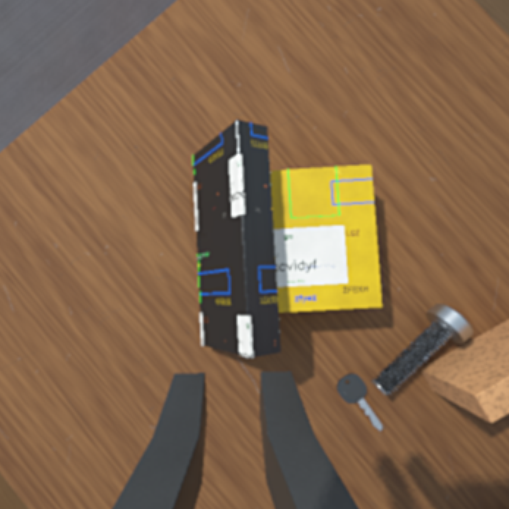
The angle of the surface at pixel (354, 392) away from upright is 90 deg.
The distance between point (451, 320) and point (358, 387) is 0.101 m.
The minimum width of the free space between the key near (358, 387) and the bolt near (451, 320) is 0.009 m.
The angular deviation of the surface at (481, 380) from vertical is 0 deg.
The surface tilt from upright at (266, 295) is 57 deg.
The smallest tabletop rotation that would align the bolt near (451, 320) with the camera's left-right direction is 43 deg.
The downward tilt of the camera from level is 85 deg.
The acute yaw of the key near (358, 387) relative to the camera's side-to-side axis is 55 deg.
